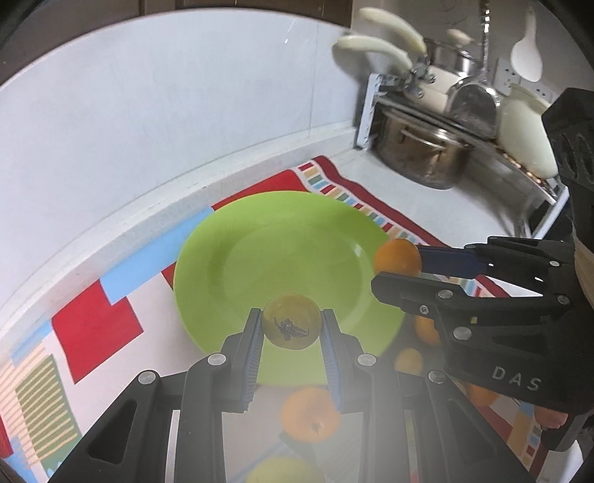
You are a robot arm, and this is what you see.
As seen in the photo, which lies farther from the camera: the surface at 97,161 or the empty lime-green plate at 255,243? The empty lime-green plate at 255,243, I'd say.
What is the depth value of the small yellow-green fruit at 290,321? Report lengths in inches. Approximately 4.1 in.
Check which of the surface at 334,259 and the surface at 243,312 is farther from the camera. The surface at 334,259 is farther.
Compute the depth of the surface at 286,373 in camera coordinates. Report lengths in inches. It's about 5.9 in away.
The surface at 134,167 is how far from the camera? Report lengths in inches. The surface at 134,167 sits about 7.5 in away.
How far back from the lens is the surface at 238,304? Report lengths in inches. The surface at 238,304 sits about 7.9 in away.
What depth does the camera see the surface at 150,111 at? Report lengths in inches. I'd estimate 6.7 in.
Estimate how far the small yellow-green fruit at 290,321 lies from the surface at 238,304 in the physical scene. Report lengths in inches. Just about 4.3 in.
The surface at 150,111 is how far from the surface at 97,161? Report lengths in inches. About 2.7 in apart.
